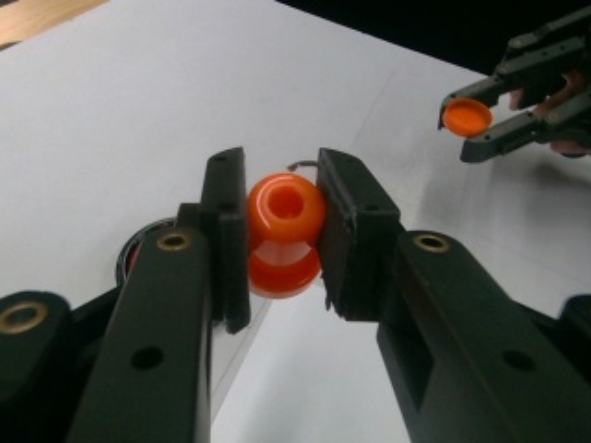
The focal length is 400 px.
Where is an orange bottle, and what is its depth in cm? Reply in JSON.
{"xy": [287, 209], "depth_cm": 10.1}
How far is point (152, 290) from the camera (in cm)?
6.2
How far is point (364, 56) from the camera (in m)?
0.42
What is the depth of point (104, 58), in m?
0.35
